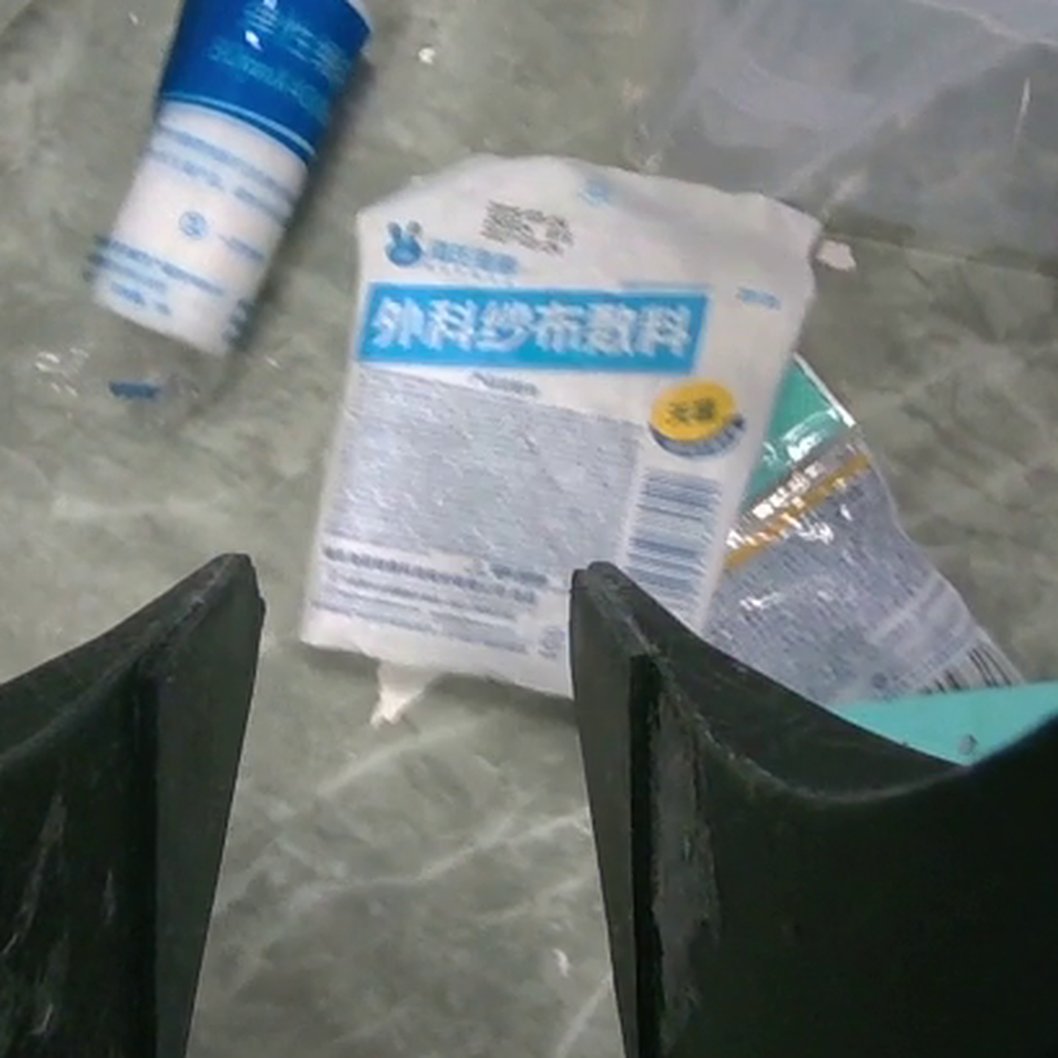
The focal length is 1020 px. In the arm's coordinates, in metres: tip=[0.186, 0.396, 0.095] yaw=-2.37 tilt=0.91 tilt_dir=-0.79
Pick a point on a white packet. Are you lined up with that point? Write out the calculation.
White packet: at (578, 329)
Spot straight below the gripper: (438, 546)
Error right in the image ≈ 0.029 m
Error up in the image ≈ 0.046 m
Image right, in the arm's axes = (cos(yaw), sin(yaw)) = (cos(-2.37), sin(-2.37)) = (-0.717, -0.697)
Image up, in the arm's axes = (-sin(yaw), cos(yaw)) = (0.697, -0.717)
Move = error right * image right + error up * image up = 0.029 * (-0.717, -0.697) + 0.046 * (0.697, -0.717) = (0.011, -0.053) m
Goal = tip + move = (0.186, 0.396) + (0.011, -0.053) = (0.197, 0.343) m
Length of the move = sqrt(0.011^2 + (-0.053)^2) = 0.054 m
Lined up (within 0.02 m)? 0.054 >= 0.02, so no
